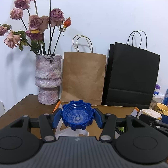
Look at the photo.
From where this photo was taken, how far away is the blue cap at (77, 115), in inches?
Its depth is about 5.7 in.

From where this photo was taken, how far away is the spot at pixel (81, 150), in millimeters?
It's 47 mm away.

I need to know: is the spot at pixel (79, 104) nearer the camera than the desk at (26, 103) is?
yep

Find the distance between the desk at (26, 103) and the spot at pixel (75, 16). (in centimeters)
I'd say 52.8 cm.

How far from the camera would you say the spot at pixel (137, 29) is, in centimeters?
The spot at pixel (137, 29) sits about 42.5 cm away.

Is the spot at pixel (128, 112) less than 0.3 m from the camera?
nope

